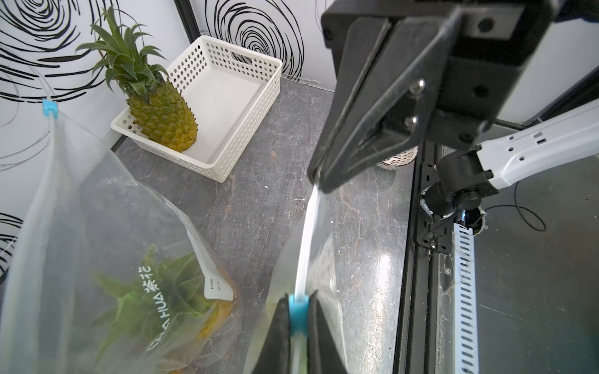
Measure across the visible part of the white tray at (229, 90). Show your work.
True span ≈ 26.2 cm
Edges: (168, 77), (255, 131)
Span in pixels = √((255 − 168)² + (131 − 77)²) = 102 px
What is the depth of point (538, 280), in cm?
40.5
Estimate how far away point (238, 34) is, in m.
0.635
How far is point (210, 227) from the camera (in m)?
0.436
